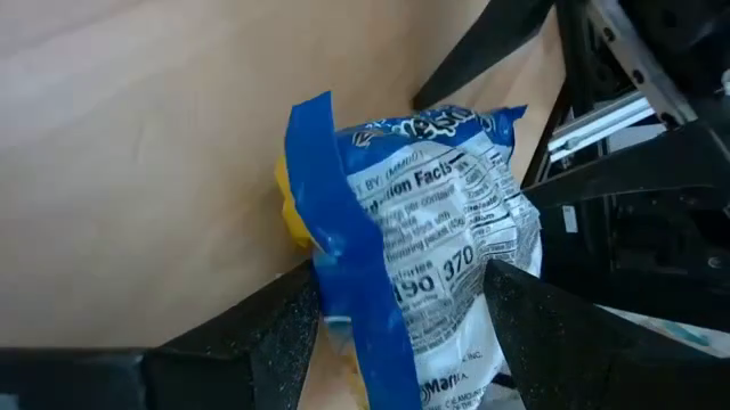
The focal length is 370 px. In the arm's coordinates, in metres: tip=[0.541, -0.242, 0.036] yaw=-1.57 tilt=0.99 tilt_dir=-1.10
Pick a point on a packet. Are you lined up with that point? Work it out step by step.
Packet: pixel (406, 204)
Where the gripper would land, going straight down: (402, 272)
Error right in the picture: about -0.011 m
Error up in the picture: about 0.019 m
Picture right, in the arm's axes = (cos(yaw), sin(yaw)) = (cos(-1.57), sin(-1.57)) = (0.001, -1.000)
Picture up, in the arm's axes = (-sin(yaw), cos(yaw)) = (1.000, 0.001)
Move = error right * picture right + error up * picture up = -0.011 * (0.001, -1.000) + 0.019 * (1.000, 0.001) = (0.019, 0.011) m
Goal = tip + move = (0.541, -0.242) + (0.019, 0.011) = (0.560, -0.231) m
Distance to move = sqrt(0.019^2 + 0.011^2) = 0.022 m
Lined up (within 0.02 m)? 0.022 >= 0.02, so no
